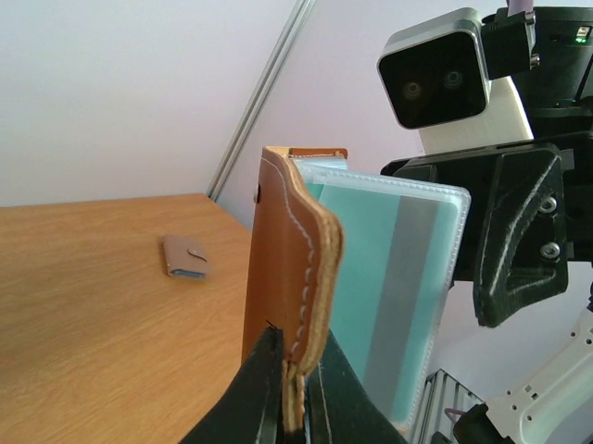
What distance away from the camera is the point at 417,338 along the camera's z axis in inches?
4.81

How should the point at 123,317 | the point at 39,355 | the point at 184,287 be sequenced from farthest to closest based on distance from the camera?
the point at 184,287, the point at 123,317, the point at 39,355

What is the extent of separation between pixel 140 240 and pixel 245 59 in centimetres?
46.2

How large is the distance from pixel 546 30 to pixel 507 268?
0.488ft

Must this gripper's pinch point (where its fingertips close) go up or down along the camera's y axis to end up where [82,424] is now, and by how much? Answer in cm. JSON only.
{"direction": "down", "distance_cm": 17.8}

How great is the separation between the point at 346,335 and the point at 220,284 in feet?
1.938

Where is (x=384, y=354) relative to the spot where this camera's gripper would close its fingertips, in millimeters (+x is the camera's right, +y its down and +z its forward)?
(30, 13, 29)

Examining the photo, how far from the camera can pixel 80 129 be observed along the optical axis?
61.4 centimetres

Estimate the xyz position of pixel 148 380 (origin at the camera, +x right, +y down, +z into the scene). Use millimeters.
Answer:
(-181, 201, 449)

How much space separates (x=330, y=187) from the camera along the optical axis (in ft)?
0.386

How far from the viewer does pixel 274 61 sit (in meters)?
0.880

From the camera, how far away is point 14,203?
0.594m

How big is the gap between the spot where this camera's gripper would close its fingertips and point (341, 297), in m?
0.030

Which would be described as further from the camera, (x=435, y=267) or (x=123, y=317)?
(x=123, y=317)

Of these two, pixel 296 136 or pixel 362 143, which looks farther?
pixel 296 136

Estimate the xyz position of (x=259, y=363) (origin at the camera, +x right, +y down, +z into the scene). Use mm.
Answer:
(-7, 28, 71)

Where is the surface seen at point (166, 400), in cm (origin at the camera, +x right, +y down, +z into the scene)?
(-15.5, 22.0, 43.7)

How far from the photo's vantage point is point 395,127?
791mm

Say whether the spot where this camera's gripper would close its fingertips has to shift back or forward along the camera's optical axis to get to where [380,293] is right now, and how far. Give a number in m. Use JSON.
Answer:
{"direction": "forward", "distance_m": 0.025}

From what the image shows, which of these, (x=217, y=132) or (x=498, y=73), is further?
(x=217, y=132)

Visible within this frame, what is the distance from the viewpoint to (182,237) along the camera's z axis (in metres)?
0.722

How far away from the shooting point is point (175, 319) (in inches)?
21.88

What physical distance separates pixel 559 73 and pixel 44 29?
0.596m

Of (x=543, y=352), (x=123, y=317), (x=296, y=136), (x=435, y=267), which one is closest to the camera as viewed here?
(x=435, y=267)

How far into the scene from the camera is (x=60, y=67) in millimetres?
534

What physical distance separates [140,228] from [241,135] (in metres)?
0.374

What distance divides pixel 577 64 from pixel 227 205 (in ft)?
2.908
